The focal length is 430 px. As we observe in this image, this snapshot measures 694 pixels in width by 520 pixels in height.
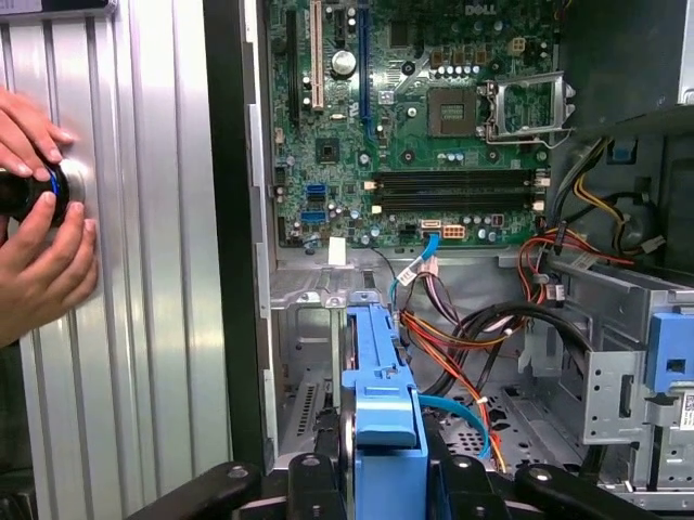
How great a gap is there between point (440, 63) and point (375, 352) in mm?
299

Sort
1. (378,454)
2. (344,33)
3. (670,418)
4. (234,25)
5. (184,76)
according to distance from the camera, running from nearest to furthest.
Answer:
1. (378,454)
2. (234,25)
3. (670,418)
4. (344,33)
5. (184,76)

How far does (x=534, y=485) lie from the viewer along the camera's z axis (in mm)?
101

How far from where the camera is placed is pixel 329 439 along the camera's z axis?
12.6cm

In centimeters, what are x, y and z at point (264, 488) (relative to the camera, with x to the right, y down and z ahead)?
(-2.0, 5.5, 10.5)

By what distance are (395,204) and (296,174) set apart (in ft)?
0.305

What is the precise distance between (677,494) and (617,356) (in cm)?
9.7

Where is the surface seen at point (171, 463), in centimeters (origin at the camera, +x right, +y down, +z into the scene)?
(-18.7, 21.2, 45.6)

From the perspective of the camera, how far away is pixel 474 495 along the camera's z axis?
0.093 meters

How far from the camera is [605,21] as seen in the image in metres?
0.305

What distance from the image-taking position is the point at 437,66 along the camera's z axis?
0.370 m

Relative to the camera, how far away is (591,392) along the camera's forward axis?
26.1 centimetres

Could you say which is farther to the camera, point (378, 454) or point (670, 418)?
point (670, 418)

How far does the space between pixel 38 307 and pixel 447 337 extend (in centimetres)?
37.2

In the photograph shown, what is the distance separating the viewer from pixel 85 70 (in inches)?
15.56

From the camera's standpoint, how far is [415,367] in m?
0.429

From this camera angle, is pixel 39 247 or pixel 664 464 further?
pixel 39 247
